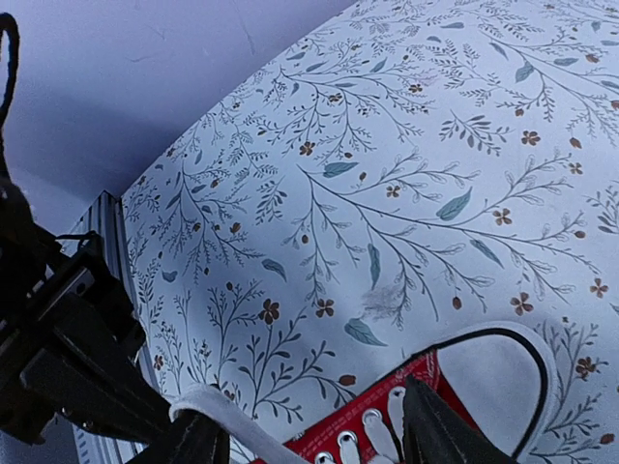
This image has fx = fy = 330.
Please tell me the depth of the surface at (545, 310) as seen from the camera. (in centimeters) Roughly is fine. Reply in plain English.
From where the picture was taken, the surface at (545, 310) is about 16 cm away.
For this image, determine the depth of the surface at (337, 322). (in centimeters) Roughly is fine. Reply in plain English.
The surface at (337, 322) sits 22 cm from the camera.
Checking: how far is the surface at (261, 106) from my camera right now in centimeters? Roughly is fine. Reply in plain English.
The surface at (261, 106) is at a depth of 40 cm.
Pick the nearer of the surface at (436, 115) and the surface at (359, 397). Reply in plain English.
Looking at the surface at (436, 115) and the surface at (359, 397), what sits nearer the lens is the surface at (359, 397).
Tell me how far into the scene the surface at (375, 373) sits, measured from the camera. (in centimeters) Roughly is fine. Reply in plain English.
Along the camera's viewing axis, the surface at (375, 373) is 19 cm out.
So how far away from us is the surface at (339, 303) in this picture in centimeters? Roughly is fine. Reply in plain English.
In camera coordinates, the surface at (339, 303) has a depth of 23 cm.
